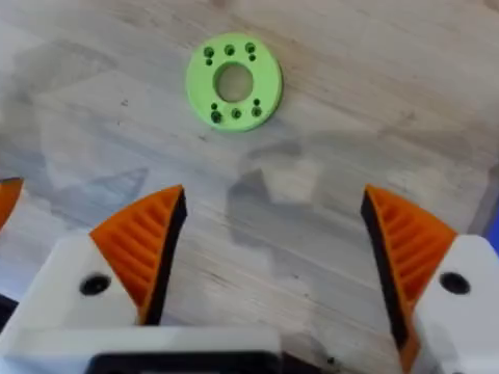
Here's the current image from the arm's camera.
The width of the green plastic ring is 88 mm.
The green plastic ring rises 21 mm from the work surface.
